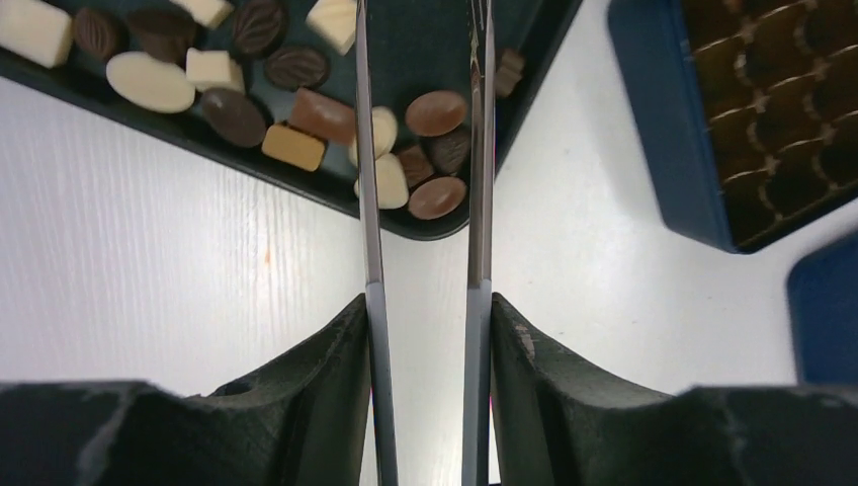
(1) How wide is the chocolate near <234, 116>, so I know how far to open the claw? Tell me briefly.
Solution: 2.5 cm or so.
(2) The chocolate near <234, 116> from the tray near <418, 29>, distance? Tell me briefly.
Solution: 11.5 cm
